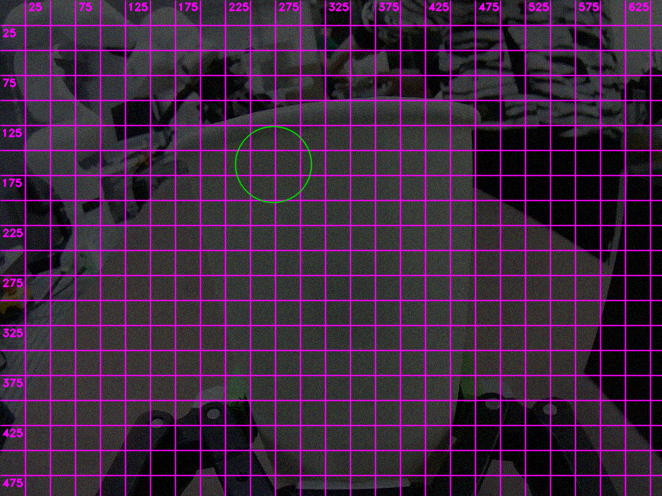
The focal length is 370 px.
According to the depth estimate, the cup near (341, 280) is seven centimetres from the camera.
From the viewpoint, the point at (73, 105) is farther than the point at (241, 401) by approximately sixty centimetres.
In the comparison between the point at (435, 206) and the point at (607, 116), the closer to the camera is the point at (435, 206).
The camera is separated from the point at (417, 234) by seven centimetres.
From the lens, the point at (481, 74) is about forty-nine centimetres away.
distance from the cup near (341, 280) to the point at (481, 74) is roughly fifty-four centimetres
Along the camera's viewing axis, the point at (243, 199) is seven centimetres out.
